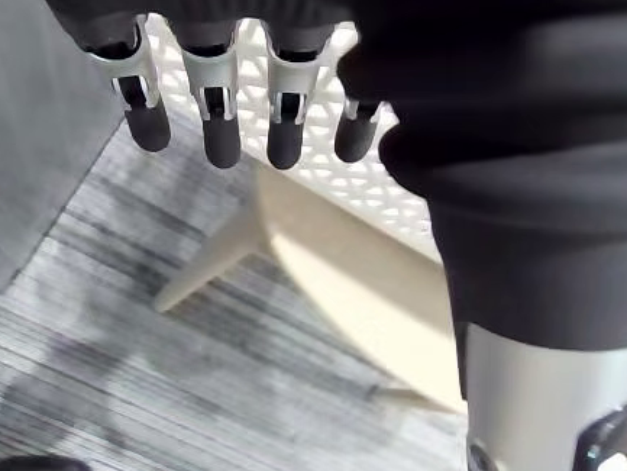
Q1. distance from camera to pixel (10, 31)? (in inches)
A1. approximately 12.1 inches

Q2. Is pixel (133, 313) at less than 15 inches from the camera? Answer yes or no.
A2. no

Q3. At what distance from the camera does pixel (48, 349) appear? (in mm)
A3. approximately 509 millimetres

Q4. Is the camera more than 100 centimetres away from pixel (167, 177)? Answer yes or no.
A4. no

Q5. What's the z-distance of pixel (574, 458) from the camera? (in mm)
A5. approximately 83 millimetres

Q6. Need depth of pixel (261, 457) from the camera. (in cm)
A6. approximately 56.1 centimetres

